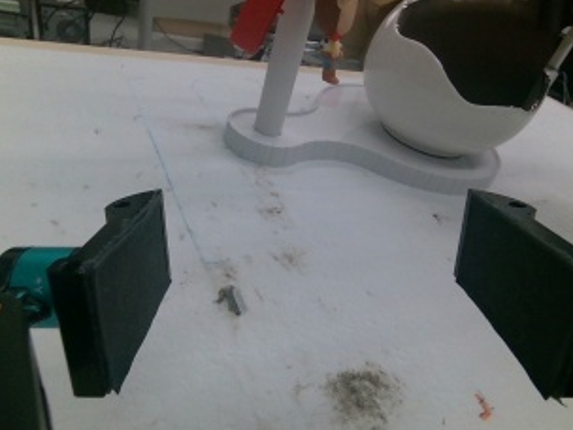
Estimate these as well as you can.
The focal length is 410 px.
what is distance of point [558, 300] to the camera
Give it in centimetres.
7.4 centimetres

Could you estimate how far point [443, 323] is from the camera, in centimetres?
20.5 centimetres

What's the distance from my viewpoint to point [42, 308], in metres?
0.072 metres

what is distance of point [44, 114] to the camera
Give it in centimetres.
25.8 centimetres

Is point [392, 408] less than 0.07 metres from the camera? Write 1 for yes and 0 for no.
0

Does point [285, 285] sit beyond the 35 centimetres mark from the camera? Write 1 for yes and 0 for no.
0

